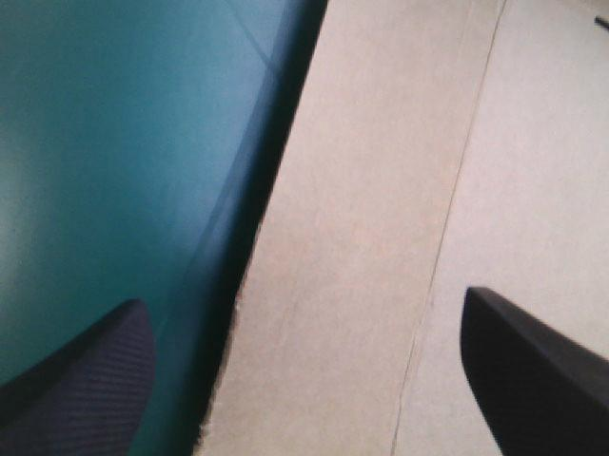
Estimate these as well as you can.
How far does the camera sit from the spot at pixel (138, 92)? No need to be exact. About 0.19 meters.
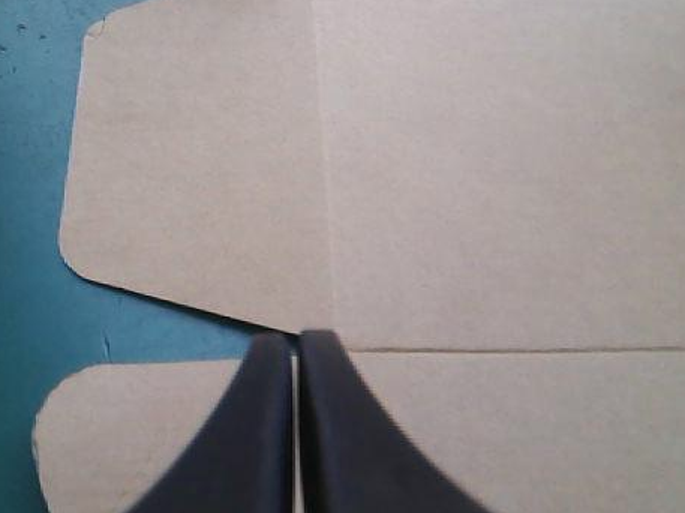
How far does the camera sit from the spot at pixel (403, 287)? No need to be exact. About 0.27 meters.
